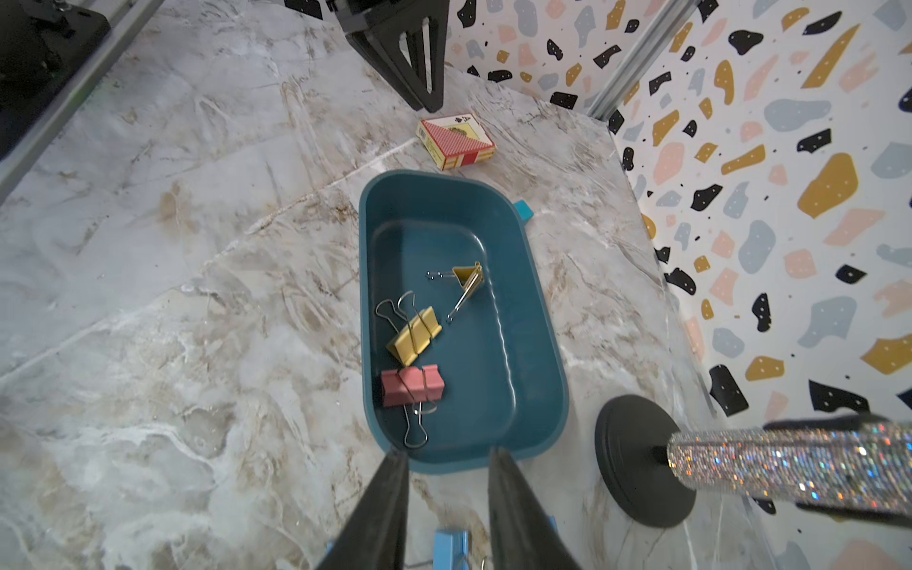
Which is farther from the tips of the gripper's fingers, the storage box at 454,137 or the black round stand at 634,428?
the storage box
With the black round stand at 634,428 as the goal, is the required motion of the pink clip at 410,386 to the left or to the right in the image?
right
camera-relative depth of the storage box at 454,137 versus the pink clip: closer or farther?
farther
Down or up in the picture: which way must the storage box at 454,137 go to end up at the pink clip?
down
